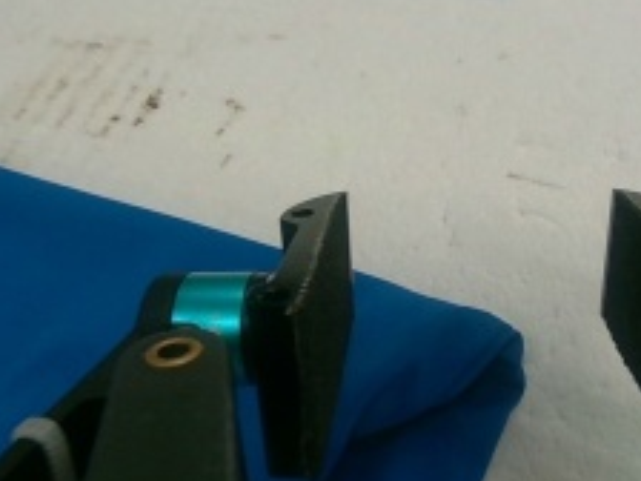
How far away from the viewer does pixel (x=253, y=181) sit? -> approx. 18 cm
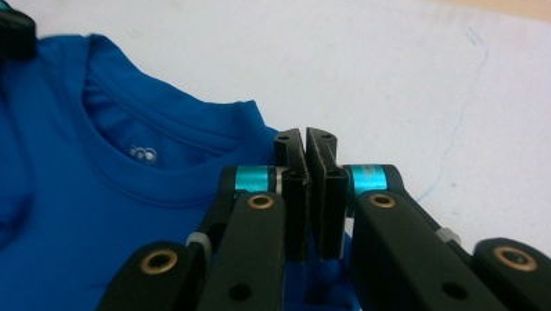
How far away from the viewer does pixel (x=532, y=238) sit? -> approx. 14 cm
